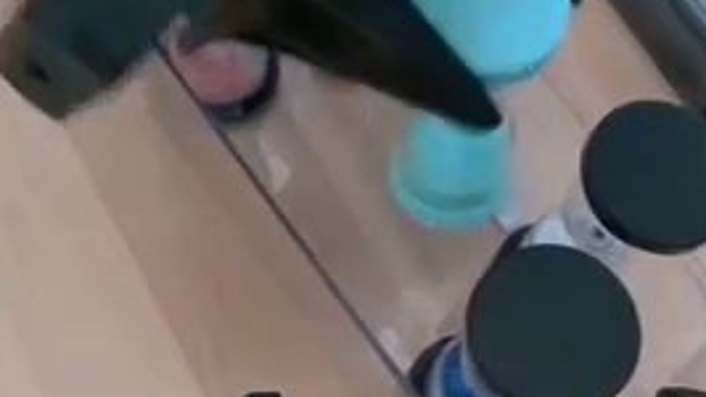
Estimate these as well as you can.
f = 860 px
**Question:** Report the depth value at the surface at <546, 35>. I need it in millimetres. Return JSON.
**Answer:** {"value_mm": 229}

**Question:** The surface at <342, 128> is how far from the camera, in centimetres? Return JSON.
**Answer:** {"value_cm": 35.4}

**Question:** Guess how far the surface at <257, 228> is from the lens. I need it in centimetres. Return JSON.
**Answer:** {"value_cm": 33.1}

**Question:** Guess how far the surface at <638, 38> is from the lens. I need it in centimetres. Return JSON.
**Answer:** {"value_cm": 39.2}

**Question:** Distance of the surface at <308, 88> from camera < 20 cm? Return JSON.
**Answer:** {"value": false}

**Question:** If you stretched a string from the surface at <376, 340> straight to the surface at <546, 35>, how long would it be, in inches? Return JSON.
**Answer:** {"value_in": 5.4}

